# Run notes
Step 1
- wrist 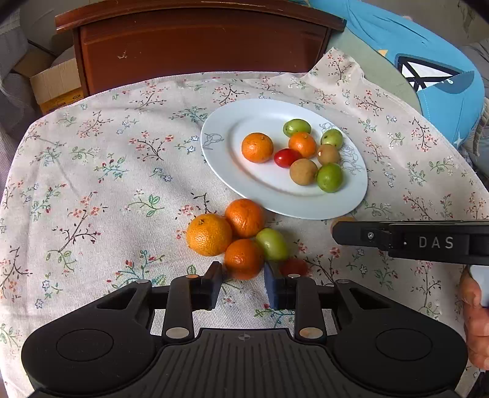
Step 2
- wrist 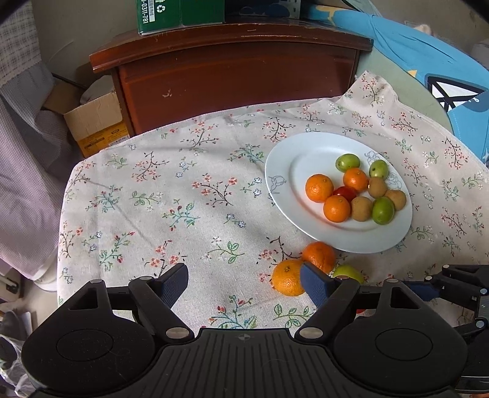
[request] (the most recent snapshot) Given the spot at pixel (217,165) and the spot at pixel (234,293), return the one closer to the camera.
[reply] spot at pixel (234,293)
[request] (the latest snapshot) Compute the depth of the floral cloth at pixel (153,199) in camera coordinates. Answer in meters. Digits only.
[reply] 0.259
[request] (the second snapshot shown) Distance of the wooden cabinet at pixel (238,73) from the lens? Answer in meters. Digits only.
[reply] 0.309
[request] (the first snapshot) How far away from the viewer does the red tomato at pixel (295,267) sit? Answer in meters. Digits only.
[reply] 0.163
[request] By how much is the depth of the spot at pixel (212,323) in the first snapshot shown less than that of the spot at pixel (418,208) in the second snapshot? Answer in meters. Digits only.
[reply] 0.104
